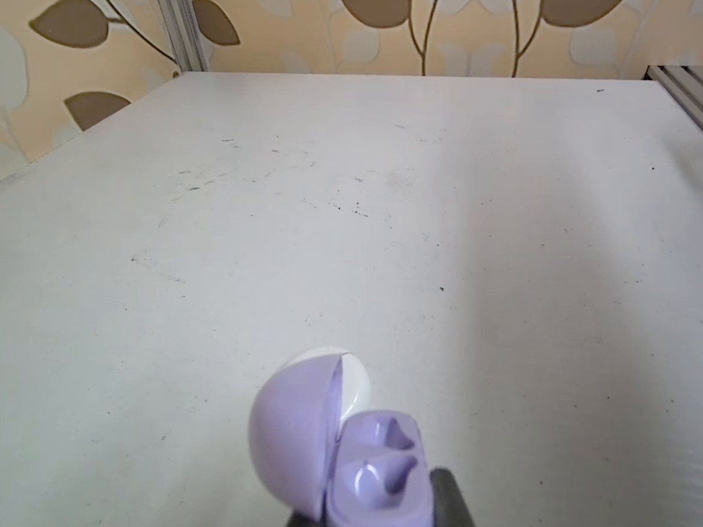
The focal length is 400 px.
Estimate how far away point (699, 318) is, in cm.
23.7
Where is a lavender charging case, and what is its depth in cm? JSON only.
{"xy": [353, 476], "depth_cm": 7.4}
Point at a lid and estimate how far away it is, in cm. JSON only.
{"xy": [293, 422], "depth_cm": 7.6}
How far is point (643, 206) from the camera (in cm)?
32.2
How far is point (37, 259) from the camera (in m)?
0.31
